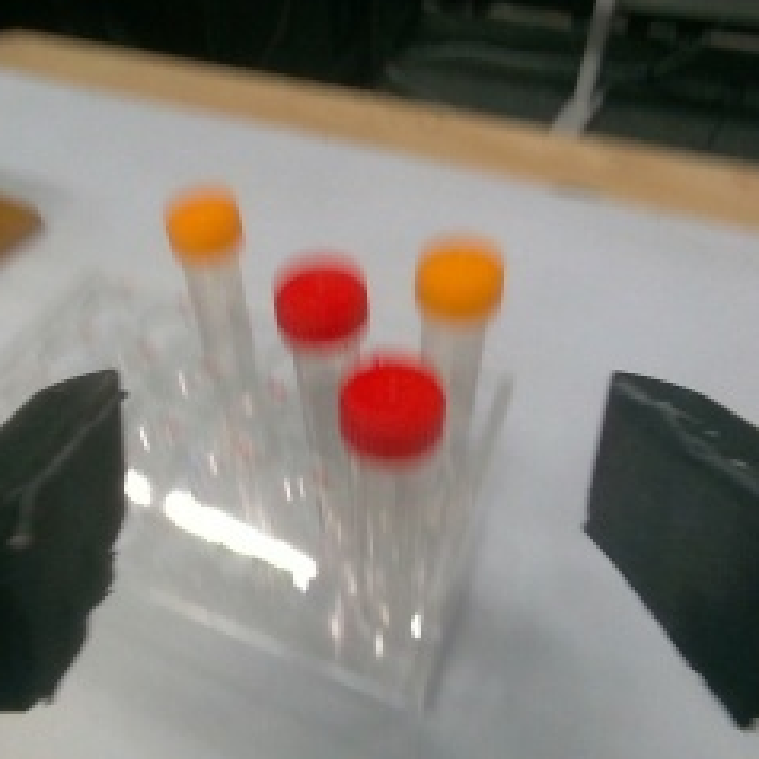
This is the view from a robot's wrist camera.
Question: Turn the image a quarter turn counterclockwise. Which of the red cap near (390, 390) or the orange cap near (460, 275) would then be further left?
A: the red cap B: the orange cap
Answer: B: the orange cap

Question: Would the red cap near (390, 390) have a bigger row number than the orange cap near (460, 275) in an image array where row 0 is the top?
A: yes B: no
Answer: A: yes

